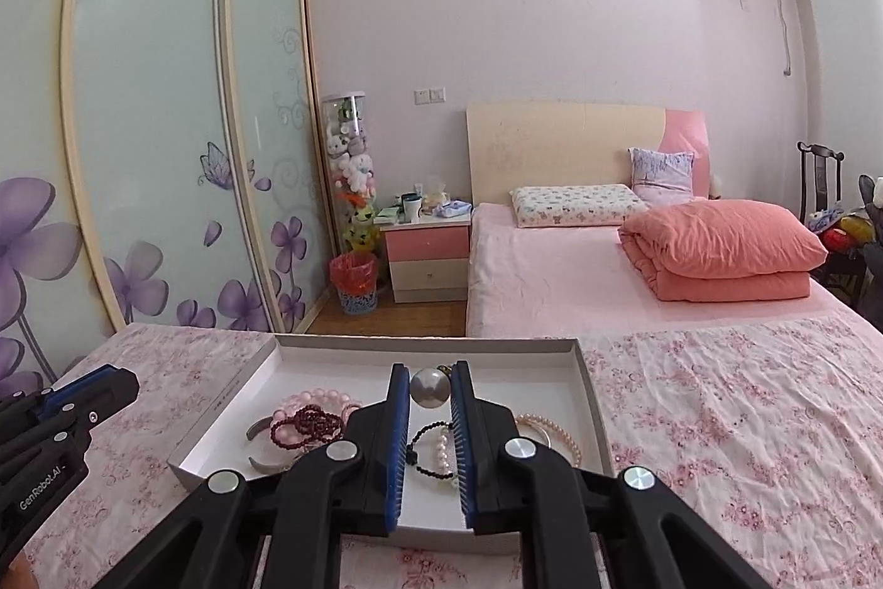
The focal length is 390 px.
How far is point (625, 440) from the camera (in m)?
0.267
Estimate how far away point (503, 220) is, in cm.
185.8
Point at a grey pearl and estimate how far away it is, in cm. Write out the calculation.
Position in the image: (429, 386)
Opposite edges: (430, 368), (430, 408)
Span in the image = 408 − 368 = 40 px
Physical span ≈ 1.3 cm
Distance = focal length × physical span / span in the image = 390 × 1.3 / 40 = 12.7 cm
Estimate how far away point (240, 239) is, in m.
1.478
